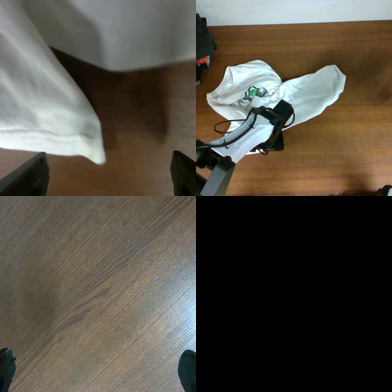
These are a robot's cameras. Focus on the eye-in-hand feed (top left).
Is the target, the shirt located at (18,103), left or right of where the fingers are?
left
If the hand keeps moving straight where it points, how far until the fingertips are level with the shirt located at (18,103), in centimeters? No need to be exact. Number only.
2
